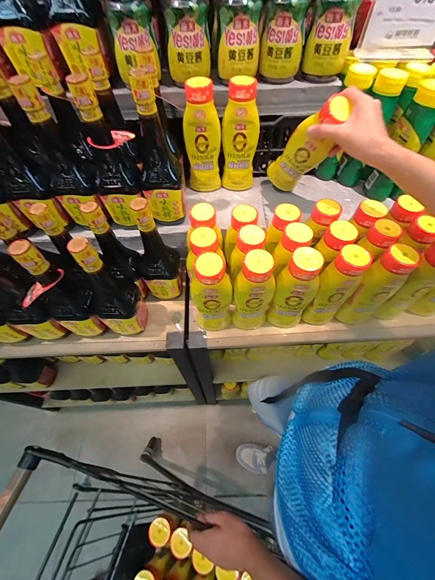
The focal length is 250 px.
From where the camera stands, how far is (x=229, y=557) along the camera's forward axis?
17.51 inches

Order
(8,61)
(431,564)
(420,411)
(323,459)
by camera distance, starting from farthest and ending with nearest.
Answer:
1. (8,61)
2. (323,459)
3. (420,411)
4. (431,564)

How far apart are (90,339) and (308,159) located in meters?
0.61

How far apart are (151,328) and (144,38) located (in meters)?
0.56

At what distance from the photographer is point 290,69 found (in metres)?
0.51

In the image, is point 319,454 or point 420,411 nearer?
point 420,411

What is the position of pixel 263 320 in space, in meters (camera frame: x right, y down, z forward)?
(0.105, 0.069, 0.572)

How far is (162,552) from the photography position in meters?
0.60

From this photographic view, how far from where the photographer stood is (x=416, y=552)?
0.21 m

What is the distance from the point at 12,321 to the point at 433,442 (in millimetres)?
667

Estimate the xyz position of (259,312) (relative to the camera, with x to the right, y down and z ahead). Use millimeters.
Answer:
(89, 48, 528)

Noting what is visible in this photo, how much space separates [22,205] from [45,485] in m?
1.30

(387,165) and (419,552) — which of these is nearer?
(419,552)

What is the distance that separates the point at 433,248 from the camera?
1.444 ft

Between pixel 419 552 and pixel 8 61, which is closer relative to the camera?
pixel 419 552

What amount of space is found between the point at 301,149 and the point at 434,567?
582 millimetres

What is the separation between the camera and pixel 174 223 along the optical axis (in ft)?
1.88

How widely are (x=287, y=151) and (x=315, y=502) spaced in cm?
61.7

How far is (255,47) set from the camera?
1.560 feet

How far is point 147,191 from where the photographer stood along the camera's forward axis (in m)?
0.50

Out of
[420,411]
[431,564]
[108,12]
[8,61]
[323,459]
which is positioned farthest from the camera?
[8,61]

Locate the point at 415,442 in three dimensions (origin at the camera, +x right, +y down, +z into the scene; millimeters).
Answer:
(194, 149, 245)

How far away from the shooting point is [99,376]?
0.88m
